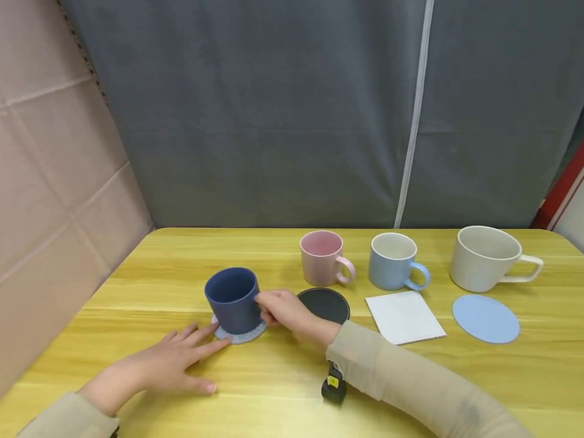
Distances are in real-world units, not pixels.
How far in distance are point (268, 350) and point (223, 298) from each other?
11.7 centimetres

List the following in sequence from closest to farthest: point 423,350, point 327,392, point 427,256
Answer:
point 327,392
point 423,350
point 427,256

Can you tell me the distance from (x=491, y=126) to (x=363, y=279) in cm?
41.7

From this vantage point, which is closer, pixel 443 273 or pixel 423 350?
pixel 423 350

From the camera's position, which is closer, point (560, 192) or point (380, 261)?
point (380, 261)

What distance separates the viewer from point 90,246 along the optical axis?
58.6cm

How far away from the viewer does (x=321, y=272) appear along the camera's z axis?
53.1cm

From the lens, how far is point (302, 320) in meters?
0.385

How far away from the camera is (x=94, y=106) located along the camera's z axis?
2.072 feet

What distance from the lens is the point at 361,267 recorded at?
588mm

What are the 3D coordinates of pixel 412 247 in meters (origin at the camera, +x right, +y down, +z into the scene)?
(0.213, 0.057, 0.488)

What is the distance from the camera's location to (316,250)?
1.689 feet

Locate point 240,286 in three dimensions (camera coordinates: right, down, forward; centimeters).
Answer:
(-7.9, 11.6, 44.9)

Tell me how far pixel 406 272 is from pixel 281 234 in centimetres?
32.4

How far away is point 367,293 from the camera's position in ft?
1.707

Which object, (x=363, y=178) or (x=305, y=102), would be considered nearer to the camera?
(x=305, y=102)

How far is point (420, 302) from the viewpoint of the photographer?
1.593 feet

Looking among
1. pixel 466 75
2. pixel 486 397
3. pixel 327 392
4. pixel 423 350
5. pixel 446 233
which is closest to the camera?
pixel 486 397

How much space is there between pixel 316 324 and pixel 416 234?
1.334 feet

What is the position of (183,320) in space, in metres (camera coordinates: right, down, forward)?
(-0.190, 0.200, 0.521)

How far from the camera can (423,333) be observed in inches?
17.18

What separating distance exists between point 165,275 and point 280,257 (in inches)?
9.56

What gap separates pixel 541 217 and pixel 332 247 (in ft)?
1.891
